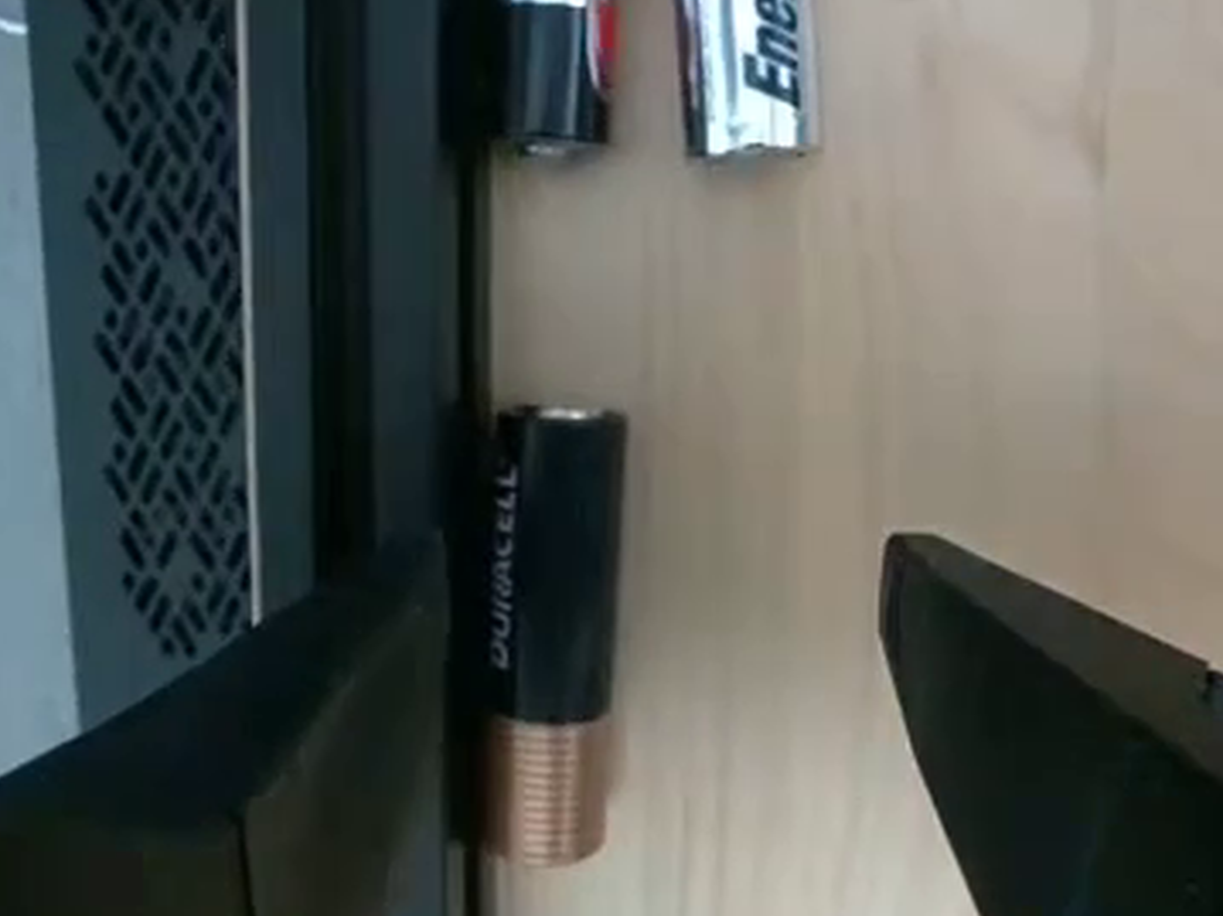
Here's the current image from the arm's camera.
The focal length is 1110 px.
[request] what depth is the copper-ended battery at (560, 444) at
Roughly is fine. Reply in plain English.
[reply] The camera sees the copper-ended battery at (560, 444) at a depth of 11 centimeters.
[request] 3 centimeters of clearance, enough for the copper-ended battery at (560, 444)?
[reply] yes
